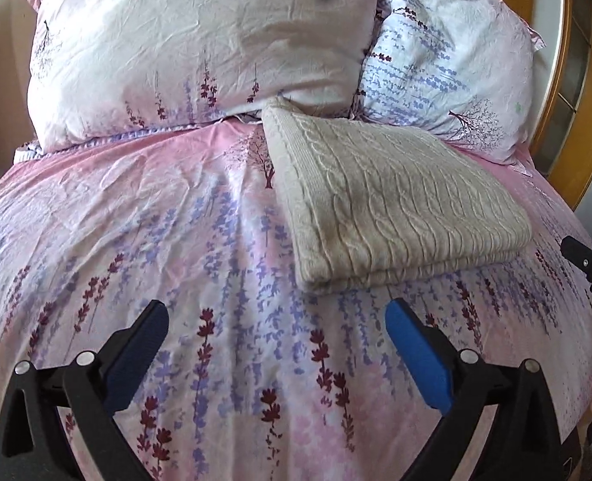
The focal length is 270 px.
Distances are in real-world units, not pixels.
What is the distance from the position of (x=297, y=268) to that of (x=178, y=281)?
7.8 centimetres

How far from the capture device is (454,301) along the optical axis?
171 millimetres

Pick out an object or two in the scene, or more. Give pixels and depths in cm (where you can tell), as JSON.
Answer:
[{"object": "beige cable-knit sweater", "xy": [390, 203]}, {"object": "pink floral bed cover", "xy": [192, 249], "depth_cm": 17.8}]

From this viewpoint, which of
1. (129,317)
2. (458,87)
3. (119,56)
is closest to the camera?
(129,317)

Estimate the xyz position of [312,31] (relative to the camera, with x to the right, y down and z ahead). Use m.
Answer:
(0.025, -0.248, 0.243)

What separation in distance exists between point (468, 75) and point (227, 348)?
458 millimetres

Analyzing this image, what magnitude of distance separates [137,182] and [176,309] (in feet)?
0.502

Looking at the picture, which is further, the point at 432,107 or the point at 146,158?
the point at 432,107

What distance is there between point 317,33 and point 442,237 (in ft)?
0.891

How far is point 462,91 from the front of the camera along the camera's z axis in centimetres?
29.6

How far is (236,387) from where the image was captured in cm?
11.9

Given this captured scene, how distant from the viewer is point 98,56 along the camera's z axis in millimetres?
183

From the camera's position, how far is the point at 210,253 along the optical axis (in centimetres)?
17.8

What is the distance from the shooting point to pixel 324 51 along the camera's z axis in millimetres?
269

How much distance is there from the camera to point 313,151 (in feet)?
0.603

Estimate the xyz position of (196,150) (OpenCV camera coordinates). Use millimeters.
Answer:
(-113, -103, 275)

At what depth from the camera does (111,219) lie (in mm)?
184

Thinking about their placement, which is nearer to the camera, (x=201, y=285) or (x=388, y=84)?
(x=201, y=285)
